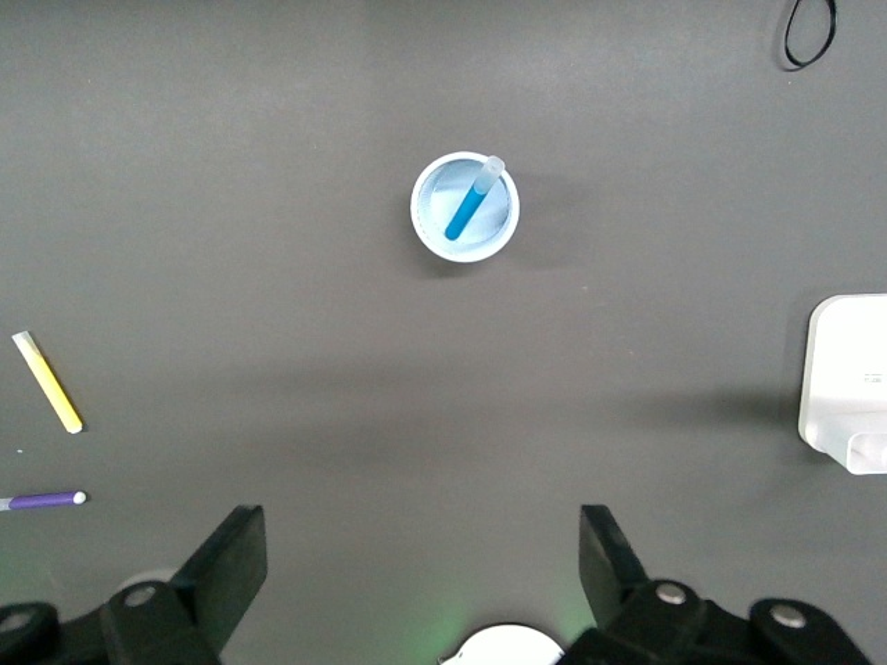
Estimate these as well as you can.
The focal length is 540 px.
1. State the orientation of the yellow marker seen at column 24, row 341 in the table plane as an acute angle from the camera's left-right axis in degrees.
68°
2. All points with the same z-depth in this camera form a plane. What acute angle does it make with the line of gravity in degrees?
74°
